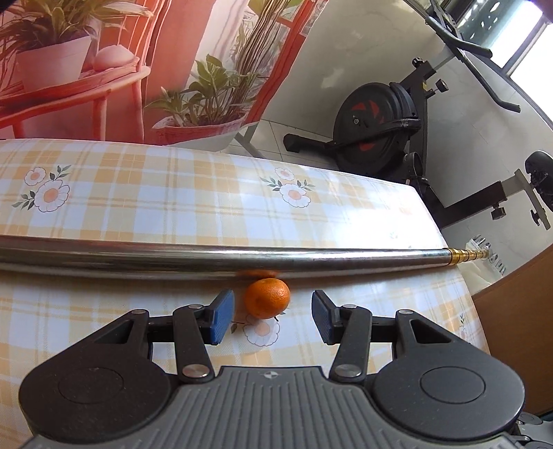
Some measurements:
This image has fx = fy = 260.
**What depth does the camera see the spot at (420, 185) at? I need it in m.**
0.660

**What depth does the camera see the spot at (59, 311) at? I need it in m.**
0.134

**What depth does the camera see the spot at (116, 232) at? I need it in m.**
0.188

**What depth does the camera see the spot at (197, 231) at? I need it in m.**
0.222

